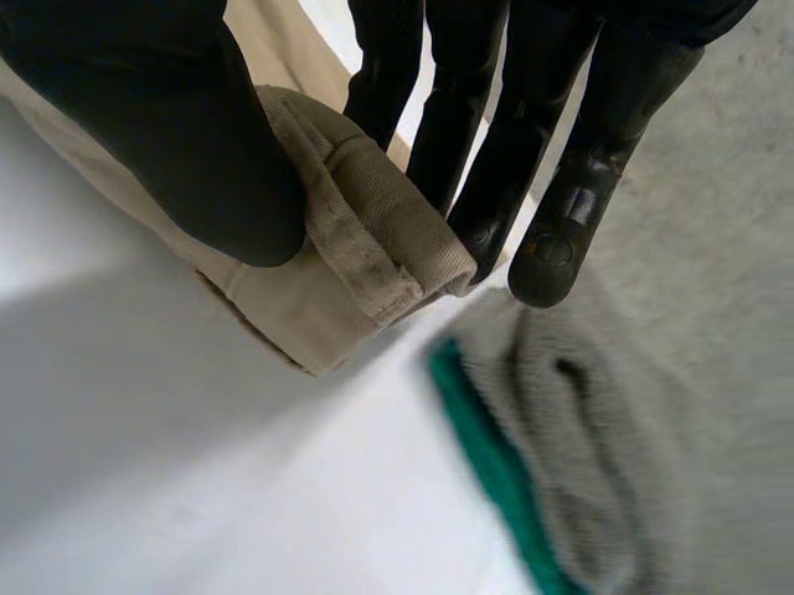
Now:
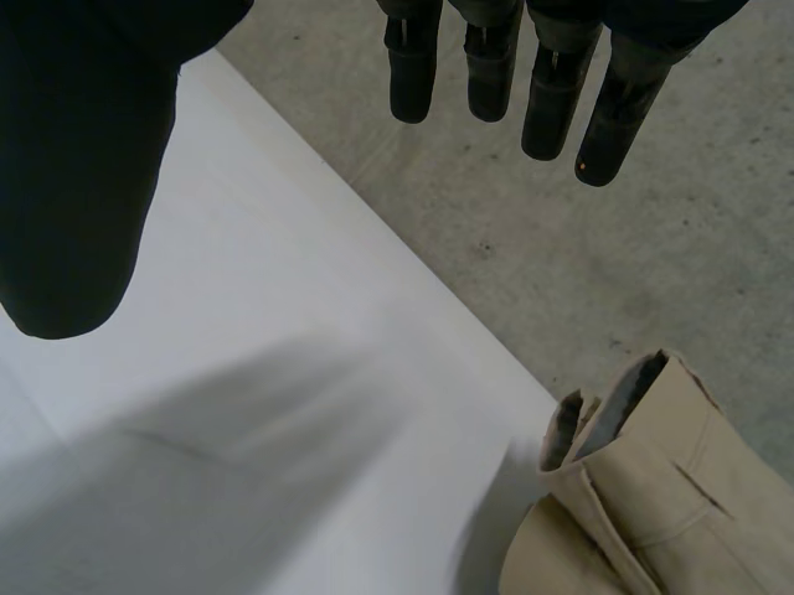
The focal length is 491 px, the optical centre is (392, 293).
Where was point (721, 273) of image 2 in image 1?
[756, 124]
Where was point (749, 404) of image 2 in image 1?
[734, 263]
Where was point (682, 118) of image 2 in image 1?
out of view
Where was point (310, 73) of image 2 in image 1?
out of view
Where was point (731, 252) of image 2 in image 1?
[775, 101]
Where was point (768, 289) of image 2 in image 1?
out of view
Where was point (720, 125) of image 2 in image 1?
out of view
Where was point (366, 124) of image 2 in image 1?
out of view
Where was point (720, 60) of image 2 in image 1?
out of view
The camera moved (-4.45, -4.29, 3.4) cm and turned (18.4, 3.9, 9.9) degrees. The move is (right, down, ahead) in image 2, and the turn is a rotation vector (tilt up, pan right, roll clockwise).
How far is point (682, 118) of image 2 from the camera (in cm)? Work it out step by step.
Same point in image 1: out of view, so can't triangulate
Depth by eye ≈ 55.5 cm
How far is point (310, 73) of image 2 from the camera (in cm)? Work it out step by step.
Same point in image 1: out of view, so can't triangulate
Depth by eye ≈ 72.0 cm
